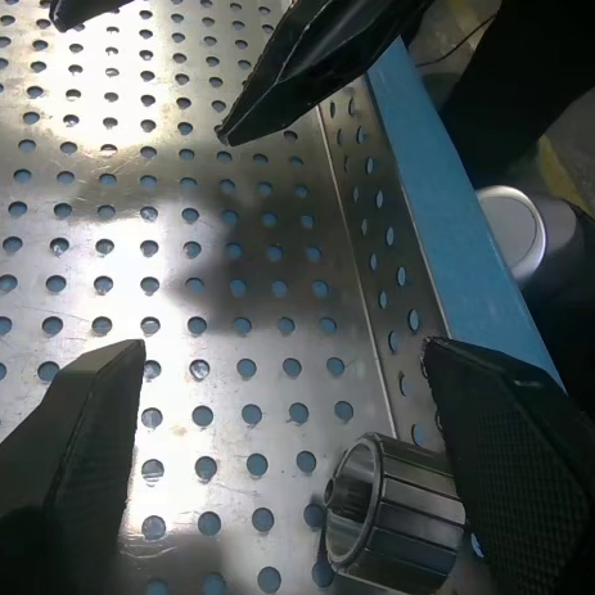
Prompt: What does the metal roller measure across?
Response: The metal roller is roughly 0.033m across.

